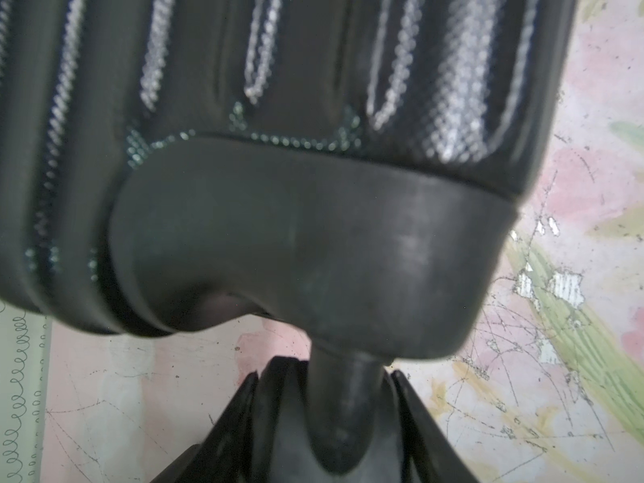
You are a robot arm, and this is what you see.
[INFO] camera range to the spot at pixel (373, 439) (inches): 2.5
[INFO] camera range to the spot at pixel (247, 362) (inches): 11.8
[INFO] camera range to the spot at pixel (94, 455) (inches): 14.3
[INFO] camera range to the spot at pixel (640, 124) (inches): 8.1
[INFO] camera range to the spot at pixel (515, 297) (inches): 9.1
